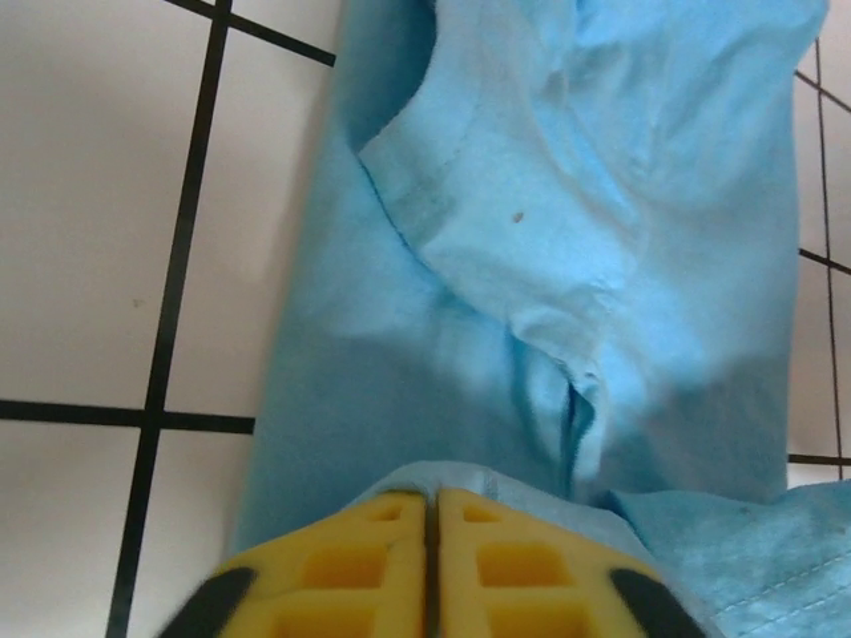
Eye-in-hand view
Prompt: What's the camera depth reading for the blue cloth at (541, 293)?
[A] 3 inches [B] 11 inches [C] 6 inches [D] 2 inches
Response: C

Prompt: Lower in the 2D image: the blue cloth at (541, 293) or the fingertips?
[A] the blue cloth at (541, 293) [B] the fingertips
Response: B

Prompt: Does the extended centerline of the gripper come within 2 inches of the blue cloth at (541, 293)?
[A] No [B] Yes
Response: B

